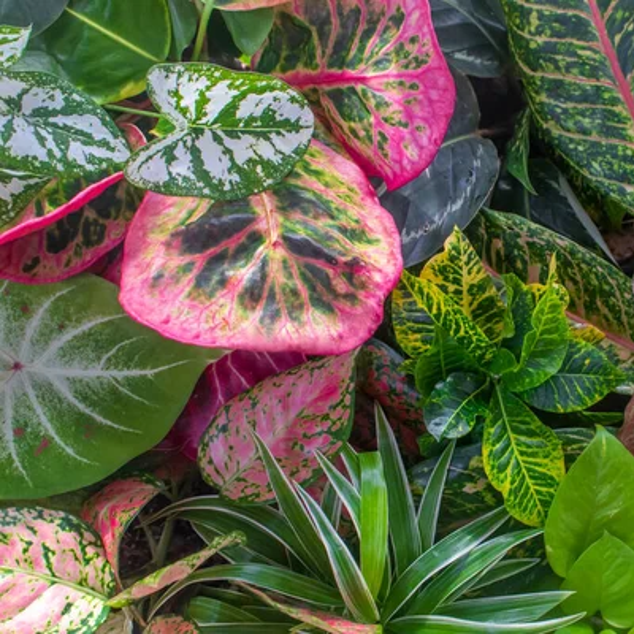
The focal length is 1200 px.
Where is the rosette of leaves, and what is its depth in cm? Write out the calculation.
Position in the image: (498, 366)
Opposite edges: (438, 255), (555, 490)
Span in pixels = √((555 - 438)² + (490 - 255)²) = 263 px
True span ≈ 21.3 cm
Distance = focal length · true span / span in pixels = 1200 · 21.3 / 263 = 97.2 cm
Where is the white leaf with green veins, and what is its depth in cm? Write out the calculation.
Position in the image: (221, 132)
Opposite edges: (133, 154), (313, 118)
Span in pixels = √((313 - 133)² + (154 - 118)²) = 184 px
True span ≈ 12.7 cm
Distance = focal length · true span / span in pixels = 1200 · 12.7 / 184 = 82.8 cm
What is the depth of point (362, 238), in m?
0.883
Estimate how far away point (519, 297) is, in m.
0.965
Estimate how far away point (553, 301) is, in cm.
92.5
